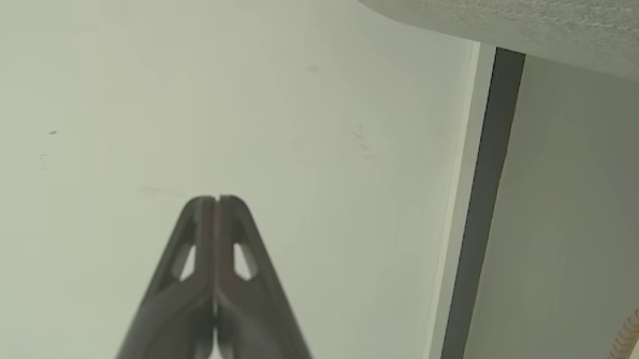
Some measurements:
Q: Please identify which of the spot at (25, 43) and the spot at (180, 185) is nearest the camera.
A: spot at (25, 43)
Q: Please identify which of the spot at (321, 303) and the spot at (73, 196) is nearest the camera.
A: spot at (73, 196)
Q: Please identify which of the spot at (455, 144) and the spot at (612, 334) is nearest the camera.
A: spot at (612, 334)
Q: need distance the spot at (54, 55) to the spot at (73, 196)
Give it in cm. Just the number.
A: 17.5
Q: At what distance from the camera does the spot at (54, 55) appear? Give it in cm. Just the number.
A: 54.8
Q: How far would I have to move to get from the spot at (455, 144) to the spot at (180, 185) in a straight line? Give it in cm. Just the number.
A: 36.6
